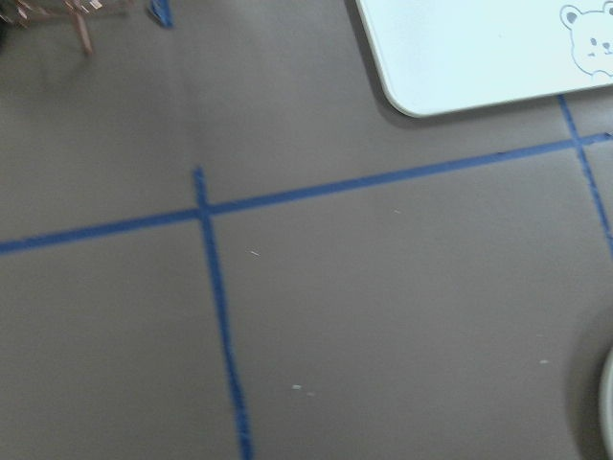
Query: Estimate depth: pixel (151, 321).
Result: about 12.6 in
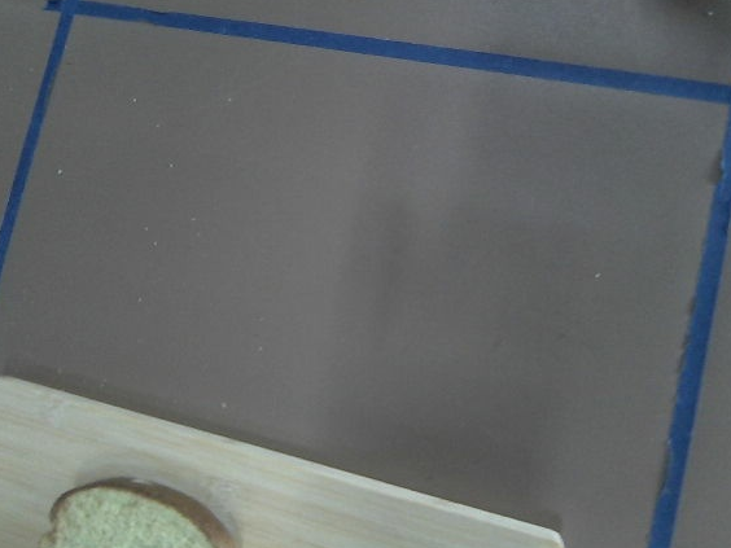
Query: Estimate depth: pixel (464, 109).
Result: about 13.0 in
